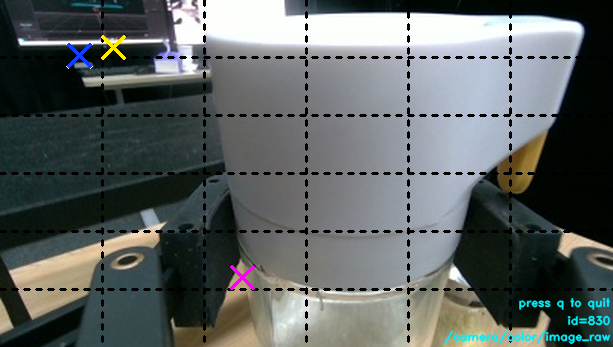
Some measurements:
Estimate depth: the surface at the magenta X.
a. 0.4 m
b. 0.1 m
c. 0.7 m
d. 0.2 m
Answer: a. 0.4 m
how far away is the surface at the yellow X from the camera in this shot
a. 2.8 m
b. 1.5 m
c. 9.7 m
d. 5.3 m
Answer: b. 1.5 m
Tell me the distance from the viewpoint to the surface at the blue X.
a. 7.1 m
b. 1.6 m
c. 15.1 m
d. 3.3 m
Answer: b. 1.6 m
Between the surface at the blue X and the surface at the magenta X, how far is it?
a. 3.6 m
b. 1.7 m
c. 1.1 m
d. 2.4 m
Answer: b. 1.7 m
